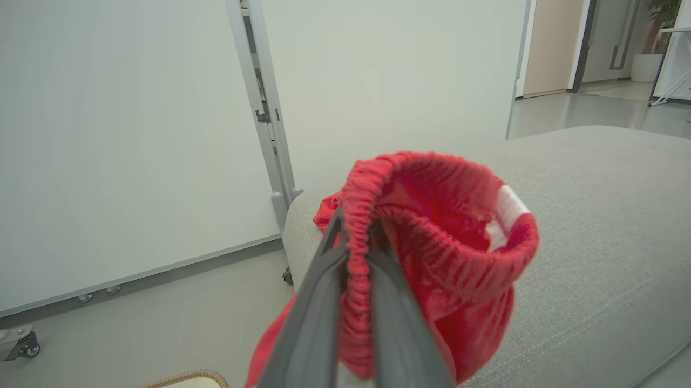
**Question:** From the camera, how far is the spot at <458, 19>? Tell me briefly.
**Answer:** Looking through the camera, the spot at <458, 19> is about 84.7 cm away.

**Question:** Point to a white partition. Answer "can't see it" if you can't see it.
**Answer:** <134, 134>

